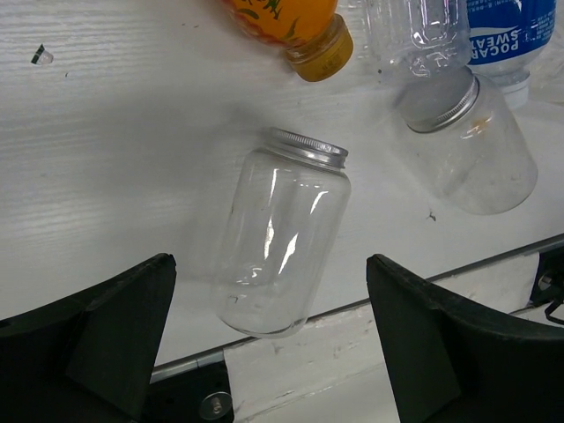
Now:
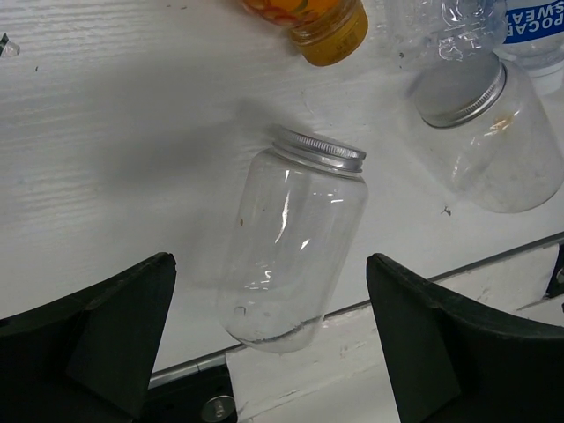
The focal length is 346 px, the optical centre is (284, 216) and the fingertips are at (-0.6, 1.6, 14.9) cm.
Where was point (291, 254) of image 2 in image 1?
[279, 249]
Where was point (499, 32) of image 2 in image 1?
[462, 53]
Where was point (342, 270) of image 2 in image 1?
[327, 261]
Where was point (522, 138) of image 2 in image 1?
[497, 142]
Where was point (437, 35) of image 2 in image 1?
[411, 55]
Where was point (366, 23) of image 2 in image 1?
[351, 44]
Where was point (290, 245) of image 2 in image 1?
[279, 239]
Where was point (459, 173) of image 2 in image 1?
[443, 177]
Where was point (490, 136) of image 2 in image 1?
[468, 139]
